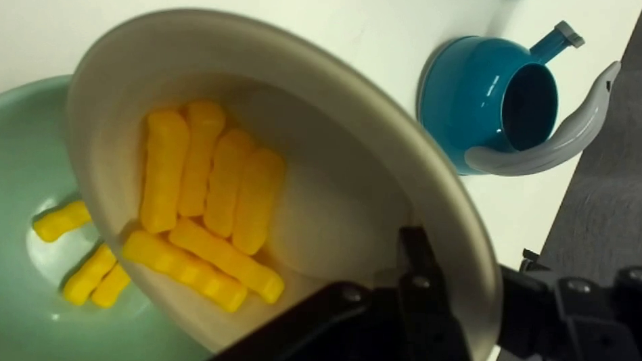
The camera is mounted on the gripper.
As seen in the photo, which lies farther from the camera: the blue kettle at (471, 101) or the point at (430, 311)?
The blue kettle at (471, 101).
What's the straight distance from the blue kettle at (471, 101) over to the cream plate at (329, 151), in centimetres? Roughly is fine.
Approximately 27 centimeters.
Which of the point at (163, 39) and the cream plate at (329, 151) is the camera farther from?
The cream plate at (329, 151).
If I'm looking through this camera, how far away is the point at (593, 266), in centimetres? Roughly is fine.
Approximately 87 centimeters.
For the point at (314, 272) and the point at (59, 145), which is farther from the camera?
The point at (59, 145).
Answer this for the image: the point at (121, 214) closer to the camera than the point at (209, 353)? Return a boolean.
True
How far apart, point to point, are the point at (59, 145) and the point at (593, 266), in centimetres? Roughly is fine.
Approximately 89 centimeters.
